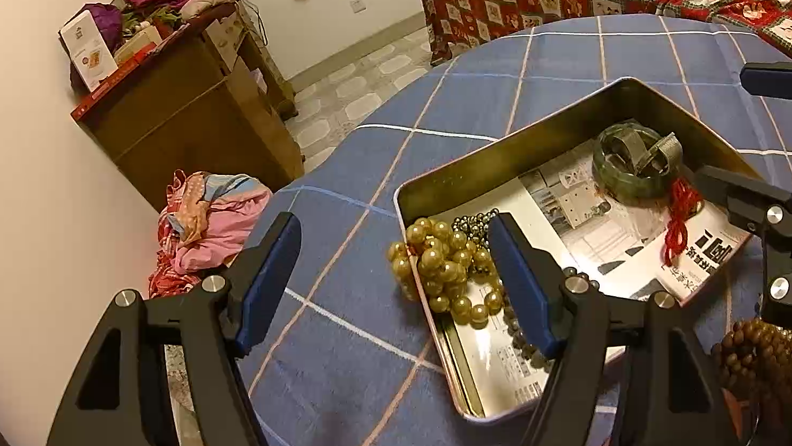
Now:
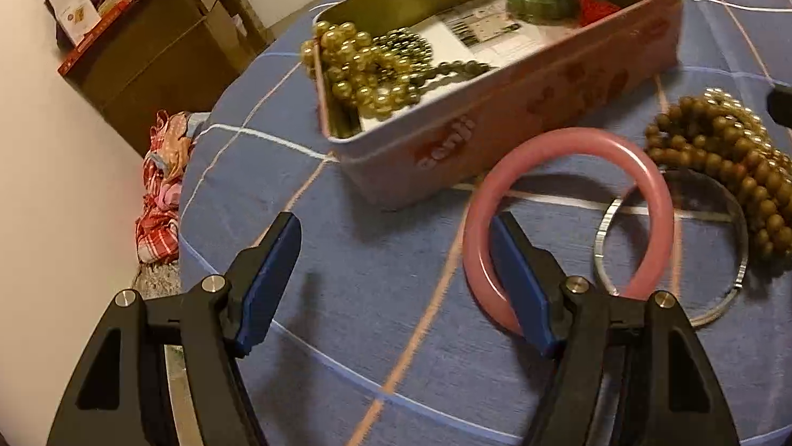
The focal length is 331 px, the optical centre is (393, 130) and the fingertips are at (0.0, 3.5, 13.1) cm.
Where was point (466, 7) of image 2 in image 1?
[551, 168]
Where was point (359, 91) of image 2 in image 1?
[456, 303]
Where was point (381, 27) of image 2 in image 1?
[462, 193]
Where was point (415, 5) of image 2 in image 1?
[497, 161]
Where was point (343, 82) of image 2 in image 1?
[441, 296]
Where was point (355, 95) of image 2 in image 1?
[451, 306]
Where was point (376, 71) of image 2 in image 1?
[469, 269]
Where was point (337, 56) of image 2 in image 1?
[438, 275]
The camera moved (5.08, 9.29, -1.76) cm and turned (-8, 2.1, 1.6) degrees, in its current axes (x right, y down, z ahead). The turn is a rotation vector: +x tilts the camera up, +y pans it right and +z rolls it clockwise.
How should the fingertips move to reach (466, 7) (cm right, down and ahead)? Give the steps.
In image 1: (551, 168)
Lens distortion: too large to triangulate
Depth by eye ≈ 25.0 cm
Right of the camera ≈ 5.9 cm
Down from the camera ≈ -10.0 cm
From the fingertips = (right, down, depth) - fingertips = (5.9, -10.0, 25.0) - (0.0, 3.5, 13.1) = (5.9, -13.5, 11.9) cm
Between the fingers? no
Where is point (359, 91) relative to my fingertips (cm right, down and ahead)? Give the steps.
In image 1: (456, 303)
Lens distortion: too large to triangulate
Depth by eye ≈ 19.2 cm
Right of the camera = (x - centre x) × depth / focal length = (359 - 393) × 19.2 / 331 = -2.0 cm
Down from the camera = (y - centre y) × depth / focal length = (91 - 130) × 19.2 / 331 = -2.3 cm
From the fingertips = (right, down, depth) - fingertips = (-2.0, -2.3, 19.2) - (0.0, 3.5, 13.1) = (-2.0, -5.8, 6.1) cm
Between the fingers? no
